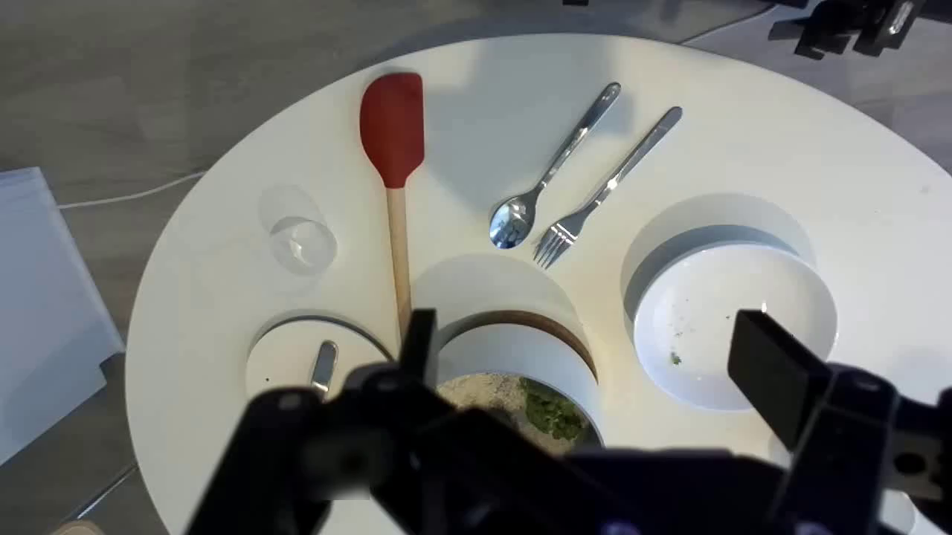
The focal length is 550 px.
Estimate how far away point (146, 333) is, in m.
0.69
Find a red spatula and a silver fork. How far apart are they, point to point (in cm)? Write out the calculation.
Red spatula: pixel (391, 105), depth ≈ 51.1 cm
Silver fork: pixel (560, 236), depth ≈ 55.2 cm
Gap in the image plane ≈ 20.4 cm
Depth gap = 55.2 - 51.1 = 4.1 cm
Total distance = √(gap in the image plane² + depth gap²) = √(20.4² + 4.1²) = 20.8 cm
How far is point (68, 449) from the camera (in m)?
1.85
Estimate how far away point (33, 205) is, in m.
1.45
